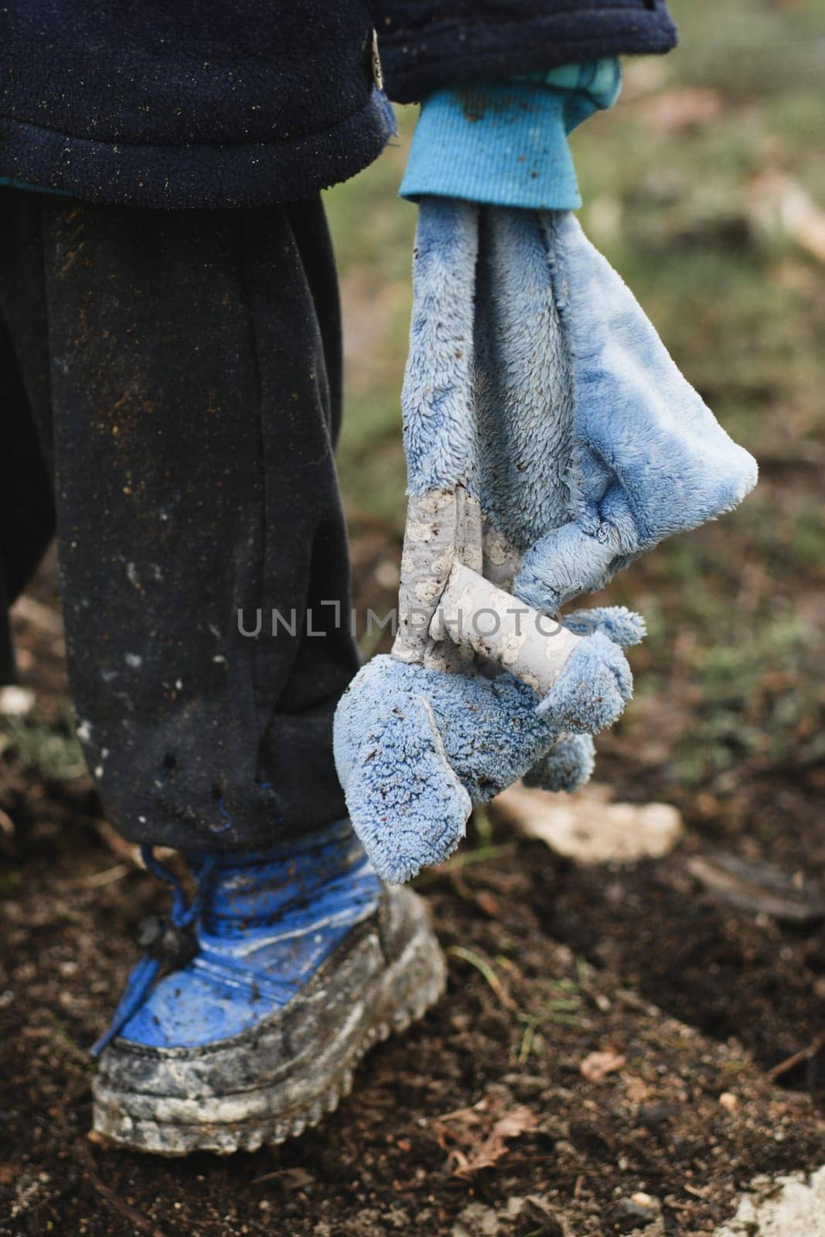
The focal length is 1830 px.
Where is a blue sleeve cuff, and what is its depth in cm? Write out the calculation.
Location: (509, 138)
Edges: (402, 185), (618, 93)
Apparent span = √((618 − 402)² + (185 − 93)²) = 235 px
True span ≈ 8.9 cm
Distance from the camera = focal length × true span ÷ apparent span = 1830 × 8.9 ÷ 235 = 69.3 cm
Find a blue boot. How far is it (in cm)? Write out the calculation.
Location: (261, 997)
Edges: (110, 1138), (385, 886)
Apparent span = √((385 − 110)² + (1138 − 886)²) = 373 px
True span ≈ 16.6 cm
Distance from the camera = focal length × true span ÷ apparent span = 1830 × 16.6 ÷ 373 = 81.4 cm
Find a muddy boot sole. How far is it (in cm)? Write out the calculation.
Location: (276, 1049)
Edges: (117, 1143), (441, 952)
Apparent span = √((441 − 117)² + (1143 − 952)²) = 376 px
True span ≈ 16.4 cm
Distance from the camera = focal length × true span ÷ apparent span = 1830 × 16.4 ÷ 376 = 79.8 cm
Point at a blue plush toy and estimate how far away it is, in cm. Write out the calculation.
Location: (519, 525)
Edges: (444, 857), (573, 218)
Apparent span = √((573 − 444)² + (857 − 218)²) = 652 px
True span ≈ 25.1 cm
Distance from the camera = focal length × true span ÷ apparent span = 1830 × 25.1 ÷ 652 = 70.4 cm
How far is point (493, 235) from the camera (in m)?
0.714
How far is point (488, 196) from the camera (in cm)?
69.3
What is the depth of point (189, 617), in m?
0.771
